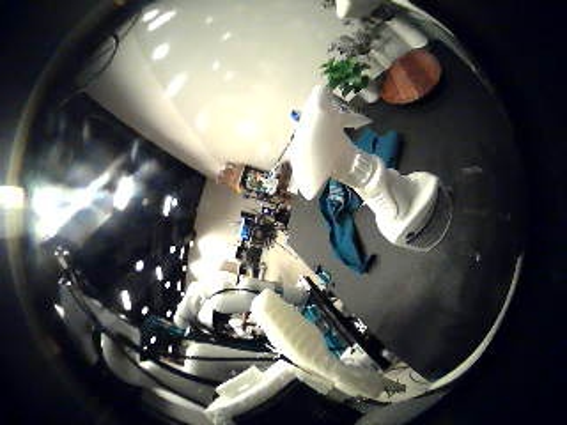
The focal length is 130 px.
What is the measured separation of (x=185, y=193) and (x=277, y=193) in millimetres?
4464

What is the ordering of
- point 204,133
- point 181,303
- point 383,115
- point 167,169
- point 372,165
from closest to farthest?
point 372,165
point 383,115
point 181,303
point 204,133
point 167,169

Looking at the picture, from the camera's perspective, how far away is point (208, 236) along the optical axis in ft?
17.841

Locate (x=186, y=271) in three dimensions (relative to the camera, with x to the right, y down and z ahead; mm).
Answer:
(-4467, 2921, 5105)

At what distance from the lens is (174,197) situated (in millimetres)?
3773

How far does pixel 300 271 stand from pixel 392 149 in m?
2.258

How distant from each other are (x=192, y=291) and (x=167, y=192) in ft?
14.367

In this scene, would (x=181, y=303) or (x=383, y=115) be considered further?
(x=181, y=303)

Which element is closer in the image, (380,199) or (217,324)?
(380,199)

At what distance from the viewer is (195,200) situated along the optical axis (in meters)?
5.262

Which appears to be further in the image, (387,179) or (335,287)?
(335,287)

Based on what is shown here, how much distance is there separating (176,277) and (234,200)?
13.934 feet

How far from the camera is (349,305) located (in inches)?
10.85

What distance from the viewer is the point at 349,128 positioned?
511 millimetres

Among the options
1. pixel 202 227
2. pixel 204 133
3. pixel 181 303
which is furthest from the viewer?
pixel 202 227

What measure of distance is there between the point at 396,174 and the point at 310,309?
64.4cm

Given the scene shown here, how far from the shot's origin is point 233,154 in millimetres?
2166

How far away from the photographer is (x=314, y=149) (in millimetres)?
83

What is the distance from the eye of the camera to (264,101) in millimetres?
868

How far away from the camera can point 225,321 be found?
166.1 centimetres

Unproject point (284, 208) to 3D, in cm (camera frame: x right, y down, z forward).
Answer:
(7.4, -5.3, 390.1)

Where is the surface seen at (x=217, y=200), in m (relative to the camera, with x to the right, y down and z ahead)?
(-2.893, -0.399, 5.621)

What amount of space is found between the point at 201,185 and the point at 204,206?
38.64 inches
